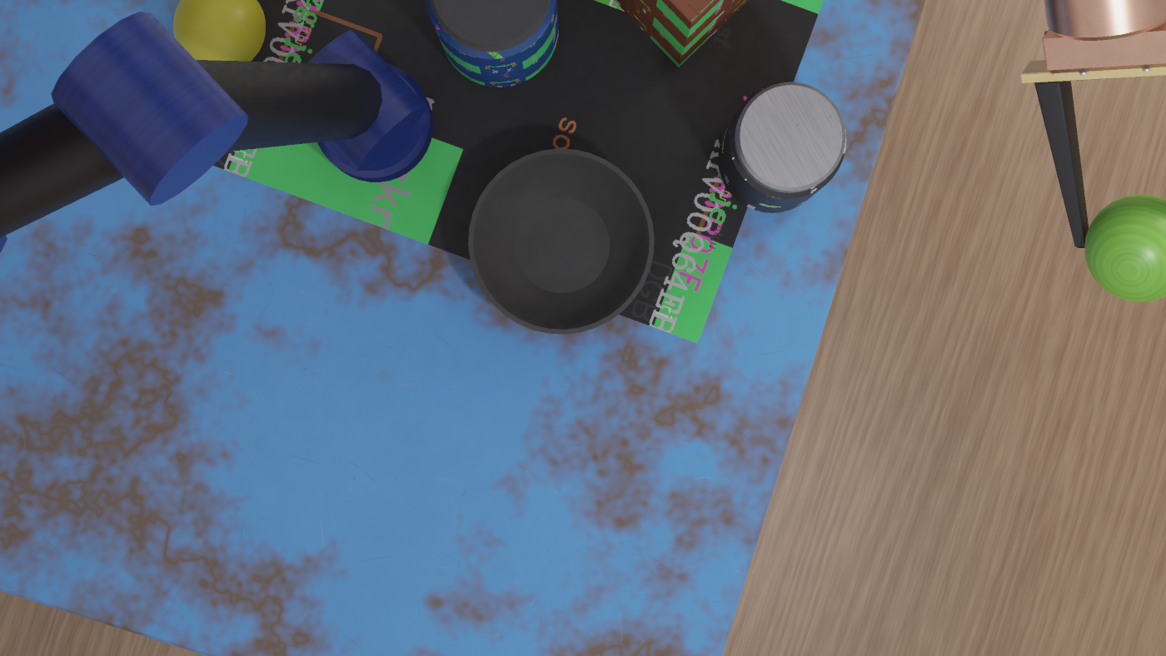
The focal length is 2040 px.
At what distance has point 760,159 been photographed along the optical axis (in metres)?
1.167

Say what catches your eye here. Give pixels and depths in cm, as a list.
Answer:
- bowl [560,241]: 128.8 cm
- jar [781,146]: 116.7 cm

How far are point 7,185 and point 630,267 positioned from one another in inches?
18.47

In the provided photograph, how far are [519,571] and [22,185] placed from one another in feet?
1.618

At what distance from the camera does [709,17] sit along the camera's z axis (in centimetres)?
118.3

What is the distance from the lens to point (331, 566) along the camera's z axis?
128.7cm

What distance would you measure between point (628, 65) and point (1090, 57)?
0.314m

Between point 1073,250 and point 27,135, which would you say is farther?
point 1073,250

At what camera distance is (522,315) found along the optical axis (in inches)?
49.62

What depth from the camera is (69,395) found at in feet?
4.233

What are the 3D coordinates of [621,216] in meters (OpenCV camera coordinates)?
(0.024, -0.070, 1.278)

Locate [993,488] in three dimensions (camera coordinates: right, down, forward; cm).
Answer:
(40.9, 16.0, 203.5)

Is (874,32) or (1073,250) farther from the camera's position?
(1073,250)

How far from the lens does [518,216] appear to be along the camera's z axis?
1.286 m

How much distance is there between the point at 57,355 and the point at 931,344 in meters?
1.012

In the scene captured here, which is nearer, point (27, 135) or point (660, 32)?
point (27, 135)

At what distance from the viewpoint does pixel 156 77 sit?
83.4 centimetres

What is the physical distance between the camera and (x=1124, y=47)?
1.089m
